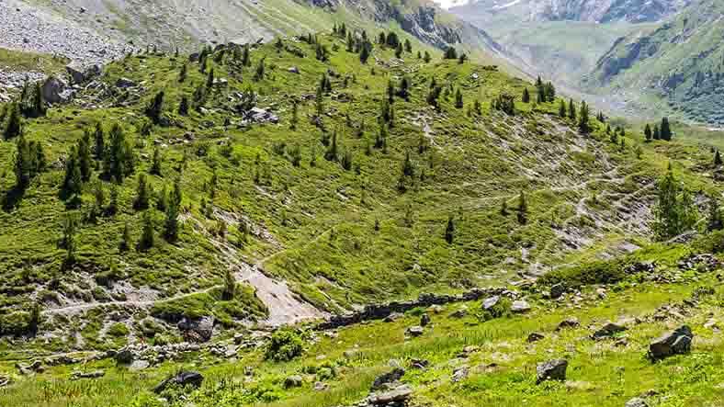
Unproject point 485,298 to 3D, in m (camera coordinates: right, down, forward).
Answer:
(10.01, 7.67, 77.21)

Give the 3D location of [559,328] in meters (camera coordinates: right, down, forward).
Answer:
(11.19, 7.05, 53.98)

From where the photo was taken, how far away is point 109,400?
46.2 meters

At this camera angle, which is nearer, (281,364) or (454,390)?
(454,390)

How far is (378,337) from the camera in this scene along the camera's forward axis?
65.4m

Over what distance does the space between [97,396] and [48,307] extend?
108ft

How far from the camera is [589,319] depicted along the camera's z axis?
5698cm

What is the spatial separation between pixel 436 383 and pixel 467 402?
4910 mm

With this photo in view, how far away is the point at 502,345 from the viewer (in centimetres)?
5082

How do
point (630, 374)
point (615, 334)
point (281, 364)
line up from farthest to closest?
point (281, 364)
point (615, 334)
point (630, 374)

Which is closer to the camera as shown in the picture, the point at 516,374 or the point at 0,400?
the point at 516,374

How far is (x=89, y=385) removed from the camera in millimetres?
53621

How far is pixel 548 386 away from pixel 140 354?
39748 mm

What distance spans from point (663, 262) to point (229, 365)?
40.0 m

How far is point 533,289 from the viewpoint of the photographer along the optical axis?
3000 inches

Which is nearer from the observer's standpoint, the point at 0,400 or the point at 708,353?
the point at 708,353

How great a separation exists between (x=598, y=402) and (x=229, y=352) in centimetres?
3758

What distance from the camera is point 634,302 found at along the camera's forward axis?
62499mm

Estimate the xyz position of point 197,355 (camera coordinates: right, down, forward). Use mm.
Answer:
(-12145, 11043, 68052)

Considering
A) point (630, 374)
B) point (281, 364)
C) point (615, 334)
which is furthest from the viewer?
point (281, 364)

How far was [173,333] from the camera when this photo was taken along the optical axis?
258 ft

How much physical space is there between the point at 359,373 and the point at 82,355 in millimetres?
33650

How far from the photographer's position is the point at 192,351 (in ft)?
230
